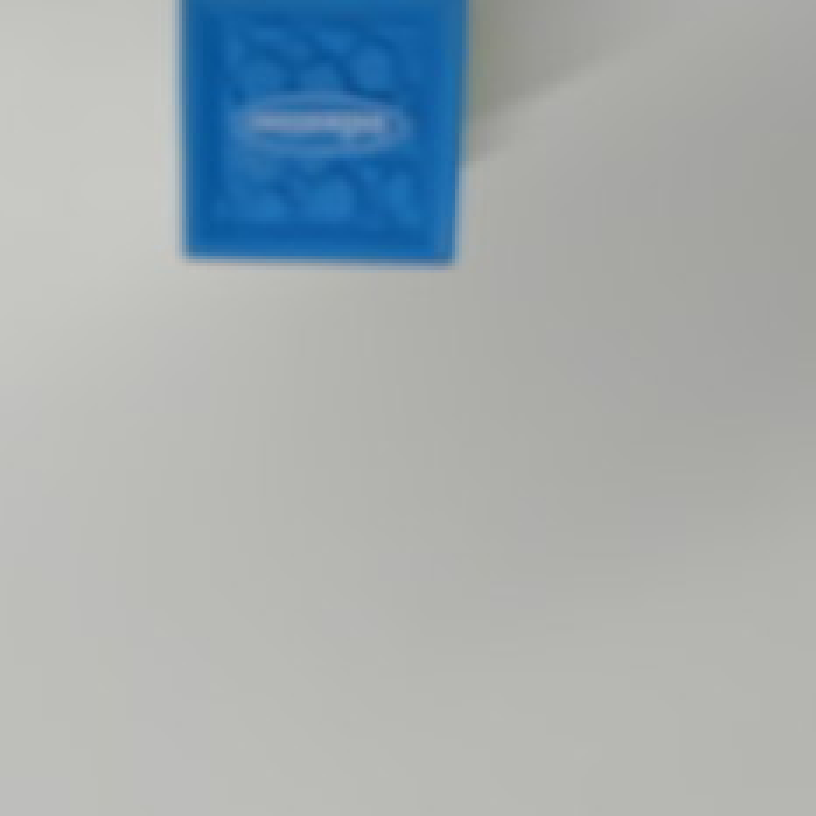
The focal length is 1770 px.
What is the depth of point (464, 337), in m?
0.453
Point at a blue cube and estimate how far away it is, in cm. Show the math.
Pixel: (323, 68)
Edges: (188, 107), (461, 113)
Size in pixels = √((461 − 188)² + (113 − 107)²) = 273 px
Physical size ≈ 5.1 cm
Depth = focal length × physical size / size in pixels = 1770 × 5.1 / 273 = 33.1 cm
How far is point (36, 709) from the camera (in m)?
0.488
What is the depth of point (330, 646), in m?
0.481
